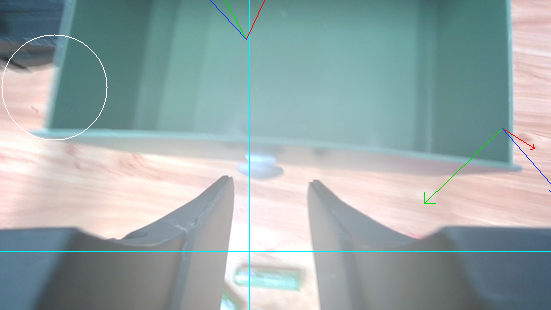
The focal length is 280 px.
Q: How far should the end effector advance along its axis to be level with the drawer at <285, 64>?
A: approx. 6.9 centimetres
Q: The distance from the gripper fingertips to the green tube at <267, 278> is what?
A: approx. 16.5 centimetres
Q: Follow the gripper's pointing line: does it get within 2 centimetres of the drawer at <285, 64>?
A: no
